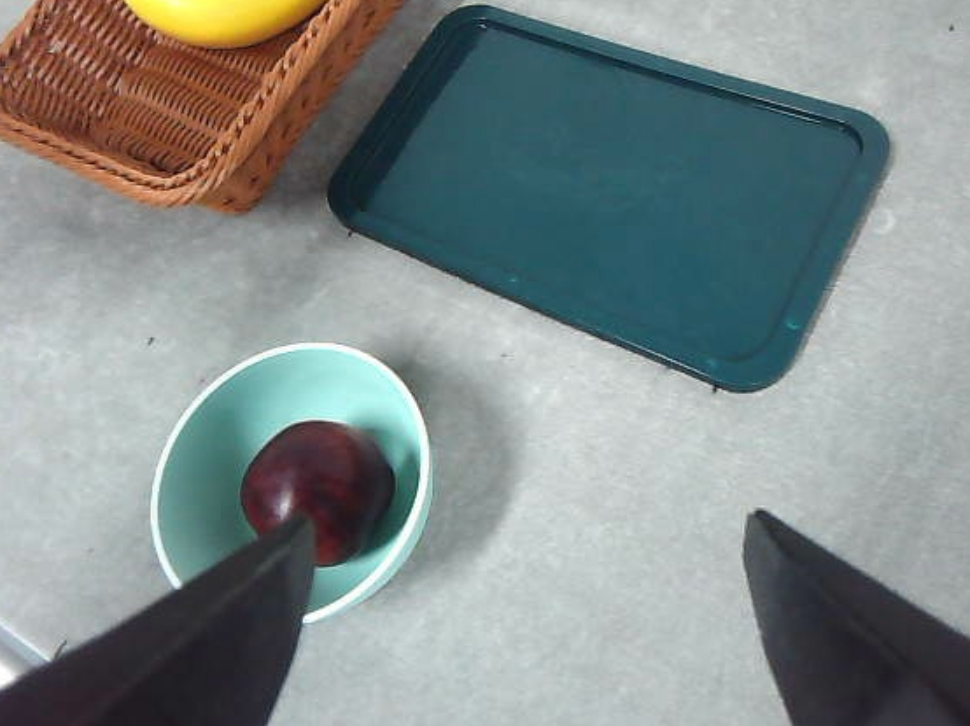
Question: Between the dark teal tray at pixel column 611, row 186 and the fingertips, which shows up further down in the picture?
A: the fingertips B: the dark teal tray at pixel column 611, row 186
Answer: A

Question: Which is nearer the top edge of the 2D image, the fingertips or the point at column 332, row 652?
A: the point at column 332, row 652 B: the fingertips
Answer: B

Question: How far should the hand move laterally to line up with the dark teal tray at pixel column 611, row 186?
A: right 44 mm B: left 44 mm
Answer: A

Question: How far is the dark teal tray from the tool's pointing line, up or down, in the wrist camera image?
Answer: up 2 mm

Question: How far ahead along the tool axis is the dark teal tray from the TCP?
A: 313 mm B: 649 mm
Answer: A

